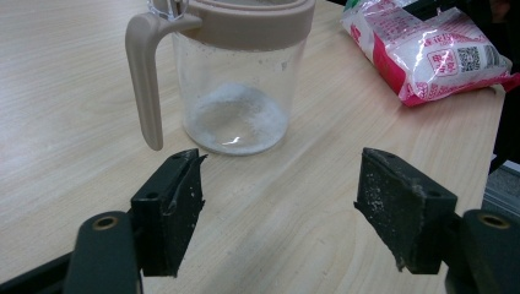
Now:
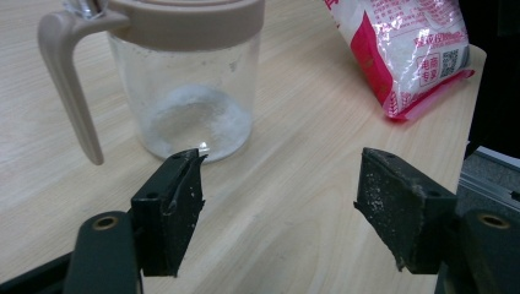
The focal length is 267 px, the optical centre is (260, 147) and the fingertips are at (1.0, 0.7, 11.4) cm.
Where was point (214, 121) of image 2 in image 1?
[251, 118]
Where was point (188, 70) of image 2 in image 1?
[244, 67]
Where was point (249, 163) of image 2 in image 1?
[287, 156]
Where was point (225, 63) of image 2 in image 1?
[277, 62]
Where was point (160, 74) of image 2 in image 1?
[218, 69]
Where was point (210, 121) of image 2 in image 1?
[248, 117]
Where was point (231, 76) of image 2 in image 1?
[280, 75]
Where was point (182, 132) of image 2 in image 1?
[224, 126]
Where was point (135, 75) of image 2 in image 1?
[195, 70]
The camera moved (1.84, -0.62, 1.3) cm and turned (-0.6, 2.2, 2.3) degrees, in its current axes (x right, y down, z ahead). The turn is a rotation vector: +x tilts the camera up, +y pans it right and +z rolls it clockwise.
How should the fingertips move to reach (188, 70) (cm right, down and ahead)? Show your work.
In image 1: (244, 67)
Lens distortion: small
Without the rotation = (244, 67) rotated by (0.6, -2.2, -2.3) degrees = (230, 65)
Parallax in x = 230 - 188 = 42 px
Pixels from centre = 230 - 260 = -30 px
Depth = (focal length × move right - pixels from centre × move ahead) / parallax = (267 × 1.84 - (-30) × 1.3) / 42 = (491.28 - (-39)) / 42 = 530.28 / 42 = 12.6 cm
Right of the camera = (x - centre x) × depth / focal length = (188 - 260) × 12.6 / 267 = -3.4 cm
Down from the camera = (y - centre y) × depth / focal length = (70 - 147) × 12.6 / 267 = -3.6 cm
Offset = (right, down, depth) - fingertips = (-3.4, -3.6, 12.6) - (1.0, 0.7, 11.4) = (-4.4, -4.3, 1.2) cm
Would closing now pinch that exact spot? no
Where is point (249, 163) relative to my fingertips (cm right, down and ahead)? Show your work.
In image 1: (287, 156)
Lens distortion: small
Without the rotation = (287, 156) rotated by (0.6, -2.2, -2.3) degrees = (277, 152)
Parallax in x = 277 - 249 = 28 px
Pixels from centre = 277 - 260 = 17 px
Depth = (focal length × move right - pixels from centre × move ahead) / parallax = (267 × 1.84 - 17 × 1.3) / 28 = (491.28 - 22.1) / 28 = 469.18 / 28 = 16.8 cm
Right of the camera = (x - centre x) × depth / focal length = (249 - 260) × 16.8 / 267 = -0.7 cm
Down from the camera = (y - centre y) × depth / focal length = (163 - 147) × 16.8 / 267 = 1.0 cm
Offset = (right, down, depth) - fingertips = (-0.7, 1.0, 16.8) - (1.0, 0.7, 11.4) = (-1.7, 0.3, 5.4) cm
Would closing now pinch that exact spot? no
